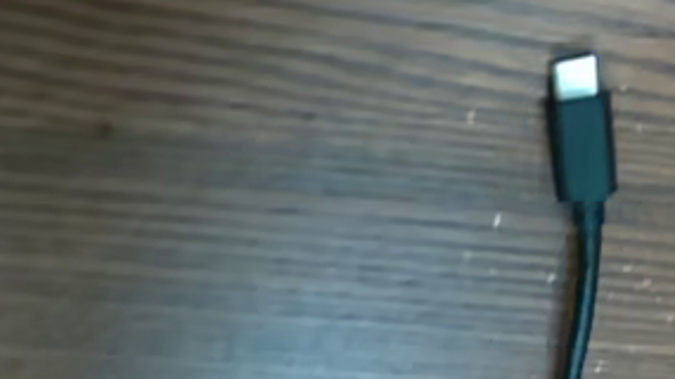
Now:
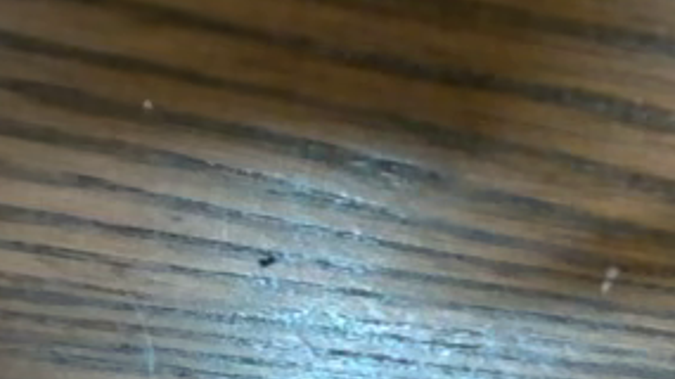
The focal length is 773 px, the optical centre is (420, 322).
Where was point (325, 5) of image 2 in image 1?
out of view
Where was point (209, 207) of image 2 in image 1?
[280, 92]
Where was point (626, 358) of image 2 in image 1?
[487, 164]
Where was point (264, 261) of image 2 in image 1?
[306, 119]
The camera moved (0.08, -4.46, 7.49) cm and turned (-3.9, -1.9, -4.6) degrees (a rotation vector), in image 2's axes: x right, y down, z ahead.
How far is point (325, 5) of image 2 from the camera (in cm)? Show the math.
In image 1: out of view, so can't triangulate
Depth by eye ≈ 5.7 cm
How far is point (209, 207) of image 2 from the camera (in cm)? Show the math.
In image 1: (280, 92)
Lens distortion: small
Corrected for the turn = (280, 92) rotated by (3.9, 1.9, 4.6) degrees = (325, 25)
Parallax in y = 25 - 207 = -182 px
Pixels from centre = 25 - 322 = -297 px
Depth = (focal length * move down - pixels from centre * move ahead) / parallax = (773 * (-4.46) - (-297) * 7.49) / (-182) = (-3447.58 - (-2224.53)) / (-182) = -1223.05 / (-182) = 6.7 cm
